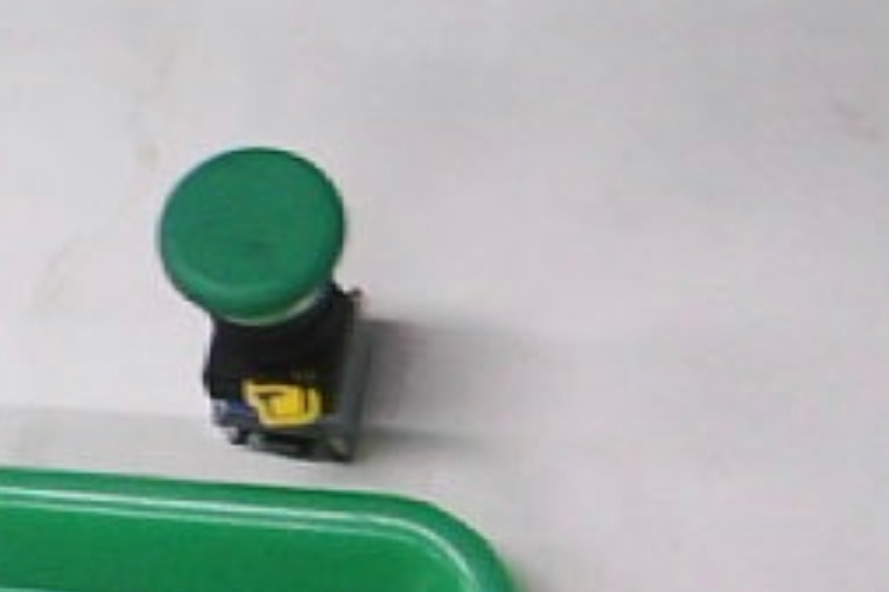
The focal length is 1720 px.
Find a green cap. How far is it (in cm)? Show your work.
Position in the image: (250, 222)
Edges: (189, 297), (317, 168)
Apparent span = √((317 - 189)² + (297 - 168)²) = 182 px
Actual span ≈ 3.7 cm
Depth = focal length · actual span / apparent span = 1720 · 3.7 / 182 = 35.0 cm
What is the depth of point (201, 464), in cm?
40.1
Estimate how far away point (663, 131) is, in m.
0.43
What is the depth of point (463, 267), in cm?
41.7
